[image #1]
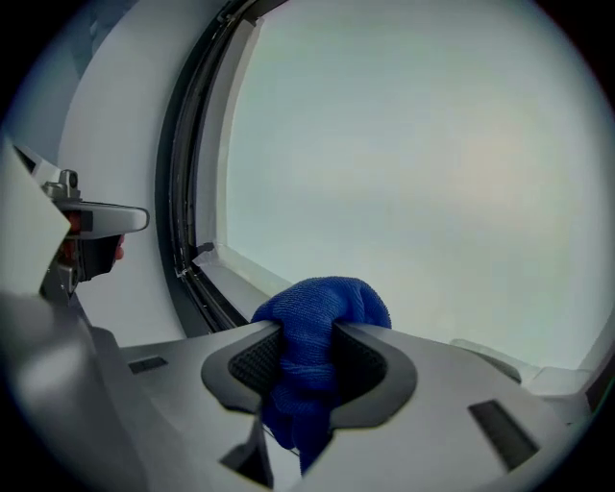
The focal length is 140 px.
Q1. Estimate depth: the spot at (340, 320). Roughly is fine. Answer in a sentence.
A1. From where the picture was taken, the spot at (340, 320) is about 96 millimeters away.

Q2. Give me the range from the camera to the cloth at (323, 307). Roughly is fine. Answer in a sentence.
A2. The estimated depth of the cloth at (323, 307) from the camera is 96 millimeters.

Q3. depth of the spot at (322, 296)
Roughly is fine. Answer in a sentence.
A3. The estimated depth of the spot at (322, 296) from the camera is 99 millimeters.

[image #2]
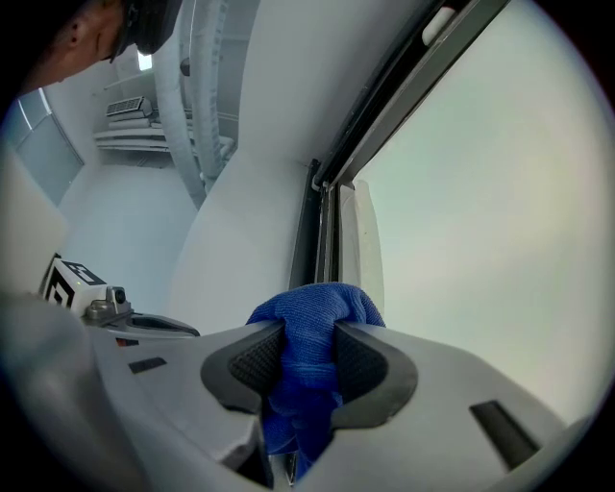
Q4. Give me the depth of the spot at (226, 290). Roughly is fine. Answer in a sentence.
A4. The scene depth at the spot at (226, 290) is 267 millimeters.

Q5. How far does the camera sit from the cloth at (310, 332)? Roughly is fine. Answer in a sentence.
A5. In this image, the depth of the cloth at (310, 332) is roughly 93 millimeters.

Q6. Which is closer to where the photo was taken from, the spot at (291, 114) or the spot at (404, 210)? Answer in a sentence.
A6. Of the spot at (291, 114) and the spot at (404, 210), the one in front from the camera's view is the spot at (404, 210).

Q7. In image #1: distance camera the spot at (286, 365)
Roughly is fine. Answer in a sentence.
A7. The z-distance from the camera to the spot at (286, 365) is 84 millimeters.

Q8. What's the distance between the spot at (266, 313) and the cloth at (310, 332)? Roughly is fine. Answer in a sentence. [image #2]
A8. The segment joining the spot at (266, 313) and the cloth at (310, 332) has a length of 37 millimeters.

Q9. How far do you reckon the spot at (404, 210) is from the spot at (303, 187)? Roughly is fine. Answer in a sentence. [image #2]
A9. From the spot at (404, 210) to the spot at (303, 187) it is 308 millimeters.

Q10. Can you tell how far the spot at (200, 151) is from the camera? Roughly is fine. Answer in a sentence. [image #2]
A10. The distance from the camera to the spot at (200, 151) is 554 millimeters.

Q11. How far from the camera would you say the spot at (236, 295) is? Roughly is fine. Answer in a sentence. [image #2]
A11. Looking through the camera, the spot at (236, 295) is about 269 millimeters away.

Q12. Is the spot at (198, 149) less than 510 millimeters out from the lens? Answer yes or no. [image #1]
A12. yes

